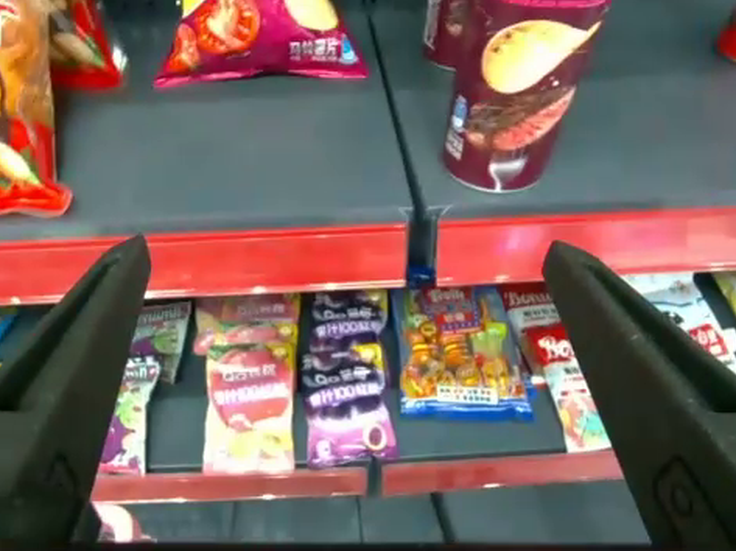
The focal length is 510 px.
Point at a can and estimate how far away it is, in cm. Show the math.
Pixel: (532, 28)
Edge pixels: (456, 76), (573, 95)
Span in the image = √((573 - 456)² + (95 - 76)²) = 119 px
Physical span ≈ 6.1 cm
Distance from the camera = focal length · physical span / span in the image = 510 · 6.1 / 119 = 26.1 cm
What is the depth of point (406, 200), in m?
0.287
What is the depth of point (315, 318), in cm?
73.5
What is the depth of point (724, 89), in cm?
35.9
